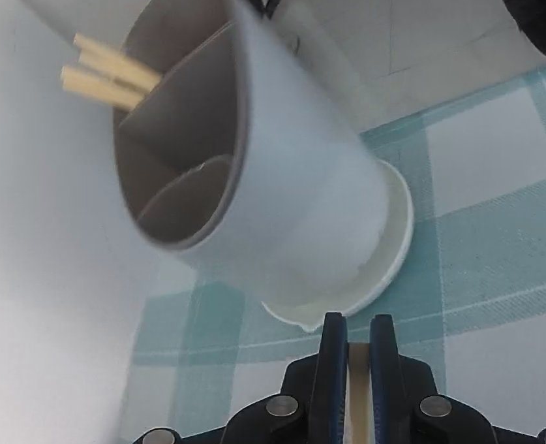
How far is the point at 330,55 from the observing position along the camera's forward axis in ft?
4.43

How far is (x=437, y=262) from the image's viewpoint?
19.5 cm

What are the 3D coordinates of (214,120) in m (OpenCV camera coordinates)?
(-0.030, -0.050, 0.195)

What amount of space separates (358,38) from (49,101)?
3.428 ft

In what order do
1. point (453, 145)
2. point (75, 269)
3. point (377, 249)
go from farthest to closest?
point (75, 269), point (453, 145), point (377, 249)

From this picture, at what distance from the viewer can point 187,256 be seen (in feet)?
0.59

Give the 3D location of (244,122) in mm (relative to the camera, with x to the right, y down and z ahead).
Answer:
(-11, -35, 142)

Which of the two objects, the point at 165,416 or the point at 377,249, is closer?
the point at 377,249

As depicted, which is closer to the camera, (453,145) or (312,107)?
(312,107)

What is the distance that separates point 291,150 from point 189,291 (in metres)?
0.23

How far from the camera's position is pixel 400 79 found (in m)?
1.00

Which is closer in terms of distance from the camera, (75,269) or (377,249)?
(377,249)

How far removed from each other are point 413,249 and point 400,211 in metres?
0.02

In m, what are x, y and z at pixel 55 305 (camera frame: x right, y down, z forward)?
(-0.584, 0.211, 0.937)

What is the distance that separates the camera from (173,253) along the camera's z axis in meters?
0.18

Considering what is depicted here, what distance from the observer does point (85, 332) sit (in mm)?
978

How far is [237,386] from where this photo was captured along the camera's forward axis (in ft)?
0.83

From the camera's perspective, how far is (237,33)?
0.473 feet

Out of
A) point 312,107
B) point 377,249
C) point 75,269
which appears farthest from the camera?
point 75,269

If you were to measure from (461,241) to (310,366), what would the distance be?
0.430ft

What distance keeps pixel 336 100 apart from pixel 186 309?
3.169 feet

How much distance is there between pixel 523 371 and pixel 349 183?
115mm

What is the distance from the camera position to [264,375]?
241mm
